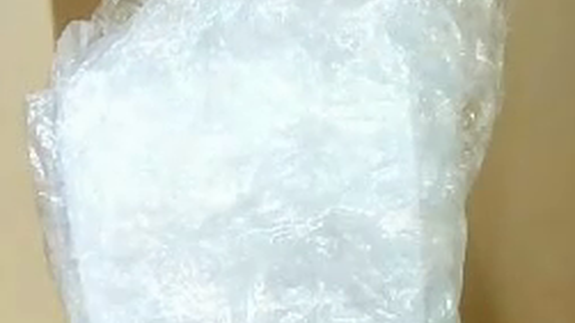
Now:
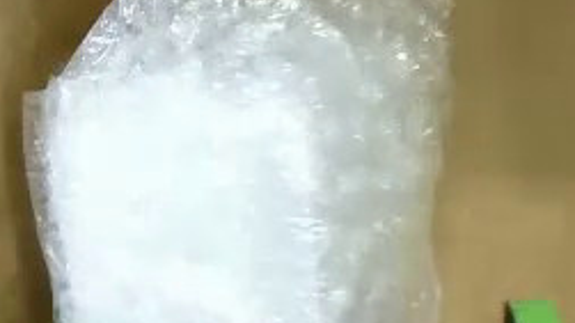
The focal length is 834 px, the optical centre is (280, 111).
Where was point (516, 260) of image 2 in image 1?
hidden
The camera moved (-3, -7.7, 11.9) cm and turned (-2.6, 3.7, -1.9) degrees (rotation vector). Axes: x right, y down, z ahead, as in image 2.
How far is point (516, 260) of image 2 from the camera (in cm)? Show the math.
In image 1: hidden, so can't triangulate
Estimated depth ≈ 18.6 cm
